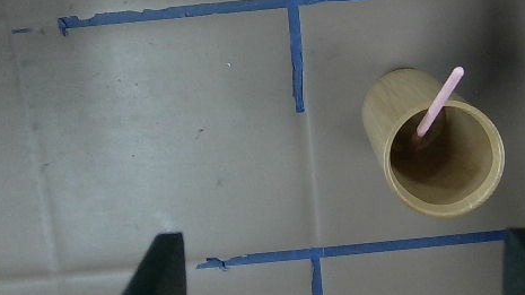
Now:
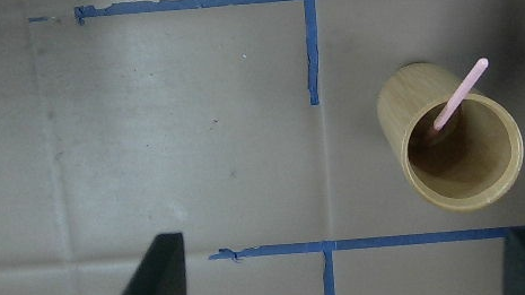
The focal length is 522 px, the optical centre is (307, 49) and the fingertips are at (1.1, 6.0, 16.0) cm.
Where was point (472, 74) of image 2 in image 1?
[450, 82]
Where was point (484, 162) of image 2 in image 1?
[467, 167]
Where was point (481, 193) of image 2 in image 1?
[464, 199]
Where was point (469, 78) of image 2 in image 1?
[447, 86]
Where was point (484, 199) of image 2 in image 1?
[467, 205]
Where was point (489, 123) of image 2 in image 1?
[471, 129]
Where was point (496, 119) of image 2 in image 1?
[477, 125]
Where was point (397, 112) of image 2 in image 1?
[380, 119]
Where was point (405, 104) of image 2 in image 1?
[388, 111]
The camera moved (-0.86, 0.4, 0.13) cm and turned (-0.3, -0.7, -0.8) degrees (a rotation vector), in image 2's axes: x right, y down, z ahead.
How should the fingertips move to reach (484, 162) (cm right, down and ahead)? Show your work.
Match in image 1: (467, 167)
Lens distortion: small, but the parallax is too slight for a reliable depth
Depth by eye ≈ 39.0 cm
Right of the camera = (x - centre x) · depth / focal length = (484 - 307) · 39.0 / 522 = 13.2 cm
Down from the camera = (y - centre y) · depth / focal length = (162 - 49) · 39.0 / 522 = 8.4 cm
Offset = (right, down, depth) - fingertips = (13.2, 8.4, 39.0) - (1.1, 6.0, 16.0) = (12.1, 2.4, 23.0) cm
Between the fingers? no
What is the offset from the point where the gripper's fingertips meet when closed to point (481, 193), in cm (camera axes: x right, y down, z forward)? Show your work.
Match in image 1: (464, 199)
Lens distortion: small, but the parallax is too slight for a reliable depth
Depth by eye ≈ 35.9 cm
Right of the camera = (x - centre x) · depth / focal length = (481 - 307) · 35.9 / 522 = 12.0 cm
Down from the camera = (y - centre y) · depth / focal length = (193 - 49) · 35.9 / 522 = 9.9 cm
Offset = (right, down, depth) - fingertips = (12.0, 9.9, 35.9) - (1.1, 6.0, 16.0) = (10.9, 3.9, 19.9) cm
Between the fingers? no
